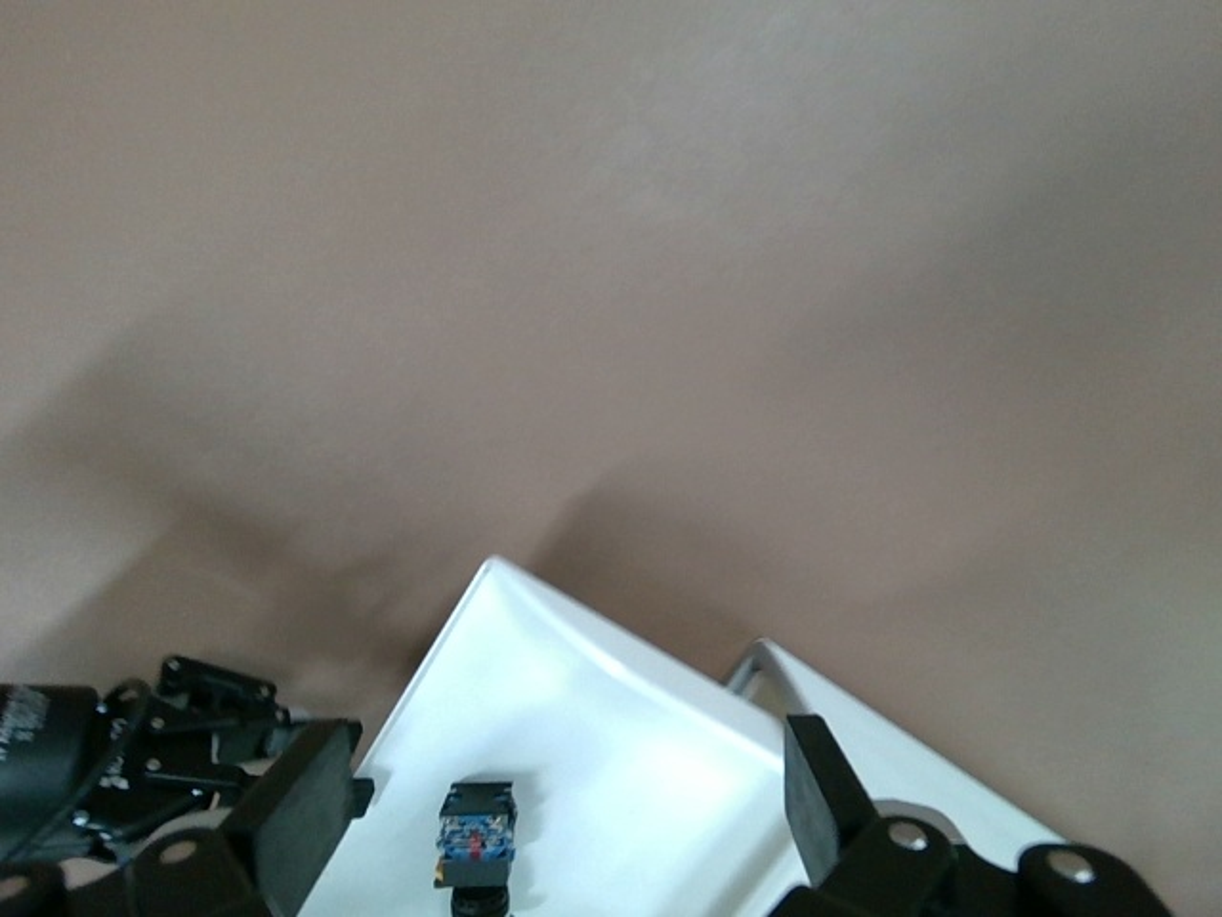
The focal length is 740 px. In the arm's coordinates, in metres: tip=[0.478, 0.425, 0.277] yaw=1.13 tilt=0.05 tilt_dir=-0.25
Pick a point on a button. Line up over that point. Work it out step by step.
Button: pixel (476, 833)
Spot straight below the gripper: (588, 485)
Gap right in the image: about -0.054 m
Gap up in the image: about -0.146 m
Image right, in the arm's axes = (cos(yaw), sin(yaw)) = (cos(1.13), sin(1.13)) = (0.427, 0.904)
Image up, in the arm's axes = (-sin(yaw), cos(yaw)) = (-0.904, 0.427)
Move = gap right * image right + gap up * image up = -0.054 * (0.427, 0.904) + (-0.146) * (-0.904, 0.427) = (0.109, -0.111) m
Target = tip + move = (0.478, 0.425) + (0.109, -0.111) = (0.587, 0.314) m
Length of the move = sqrt(0.109^2 + (-0.111)^2) = 0.156 m
Lined up already (within 0.02 m)? 0.156 >= 0.02, so no
